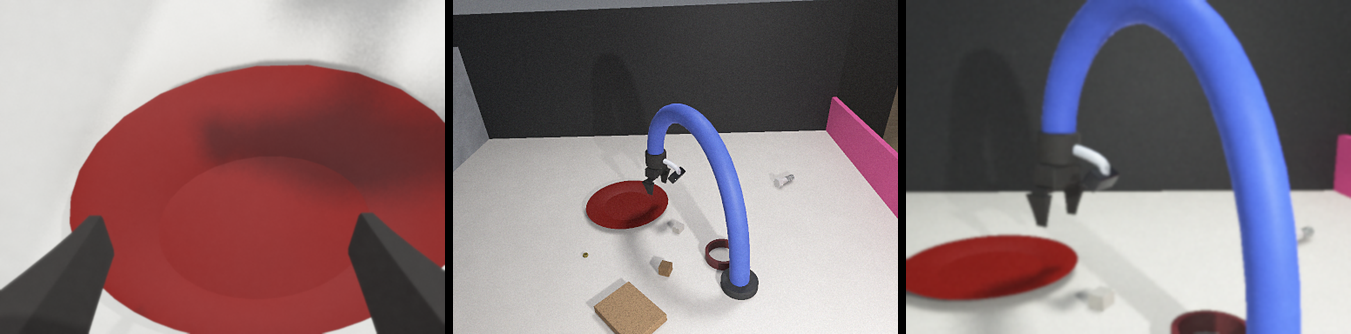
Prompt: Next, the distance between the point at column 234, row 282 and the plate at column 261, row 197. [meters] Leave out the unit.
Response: 0.096

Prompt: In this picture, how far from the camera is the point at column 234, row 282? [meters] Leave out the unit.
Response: 0.243

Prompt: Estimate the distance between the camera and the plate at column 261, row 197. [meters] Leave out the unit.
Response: 0.188

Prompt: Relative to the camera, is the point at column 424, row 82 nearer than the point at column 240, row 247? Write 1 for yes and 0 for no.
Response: 1

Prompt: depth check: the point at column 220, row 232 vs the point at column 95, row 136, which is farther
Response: point at column 220, row 232

